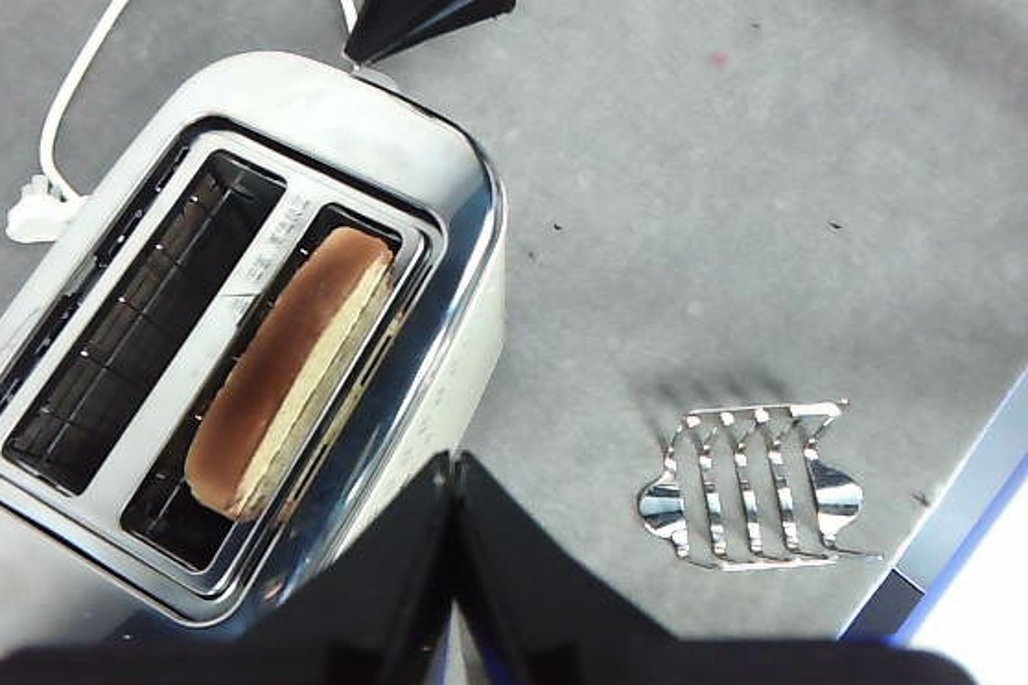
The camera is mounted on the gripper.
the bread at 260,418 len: 4.1 in
